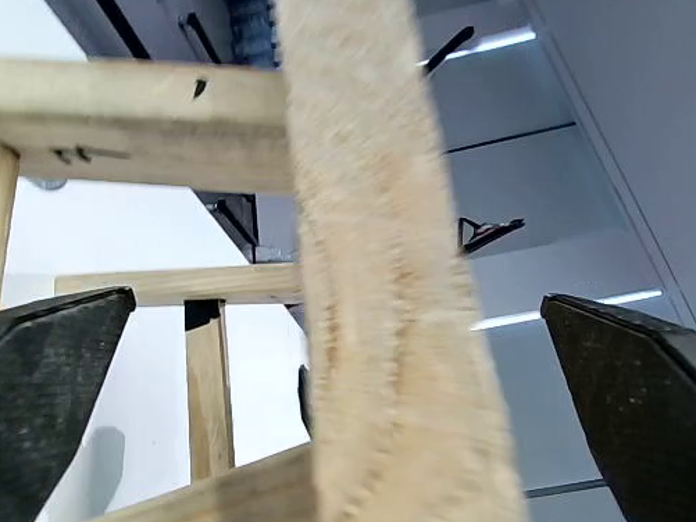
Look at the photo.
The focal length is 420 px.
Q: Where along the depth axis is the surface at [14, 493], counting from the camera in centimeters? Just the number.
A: 6.8
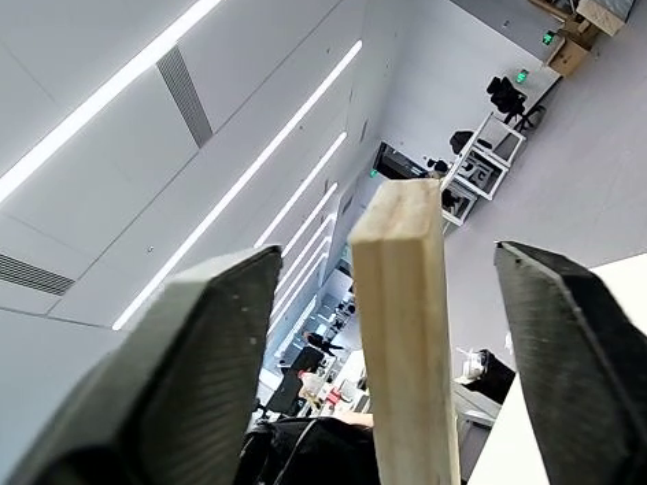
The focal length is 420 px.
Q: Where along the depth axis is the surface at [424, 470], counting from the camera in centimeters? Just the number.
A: 10.3
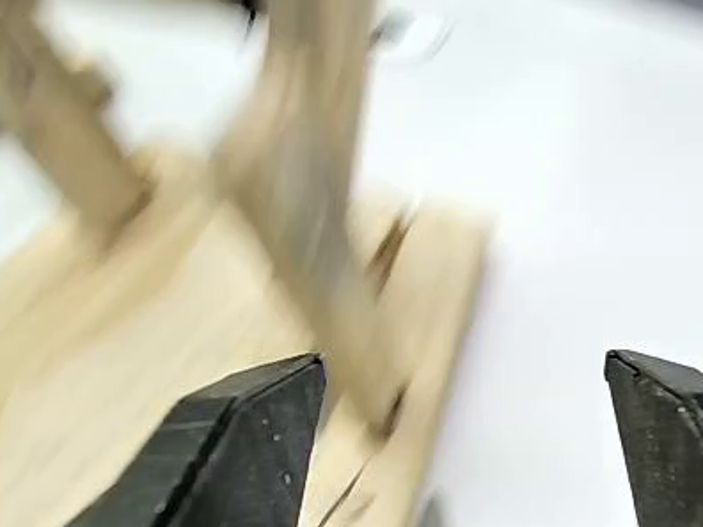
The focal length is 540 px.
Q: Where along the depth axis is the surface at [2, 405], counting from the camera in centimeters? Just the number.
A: 22.2
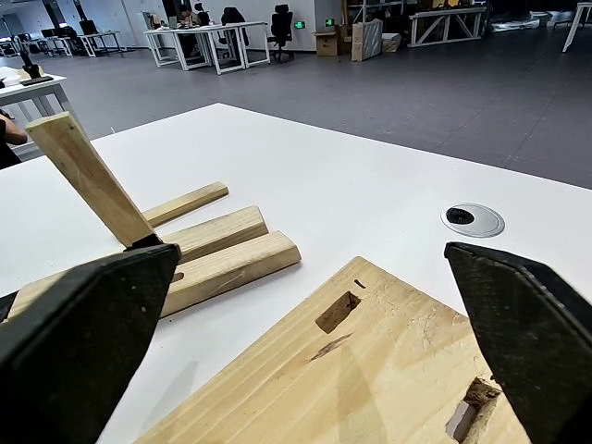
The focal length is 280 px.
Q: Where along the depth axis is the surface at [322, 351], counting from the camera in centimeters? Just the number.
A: 17.0
